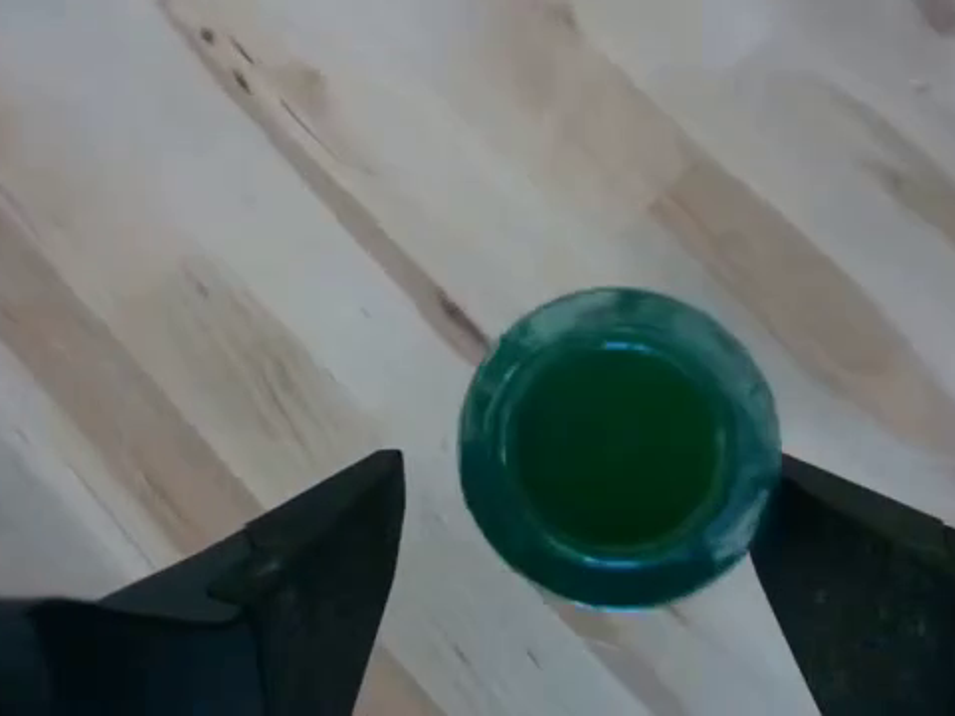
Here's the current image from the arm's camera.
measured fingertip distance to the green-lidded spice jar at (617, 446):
30 mm.
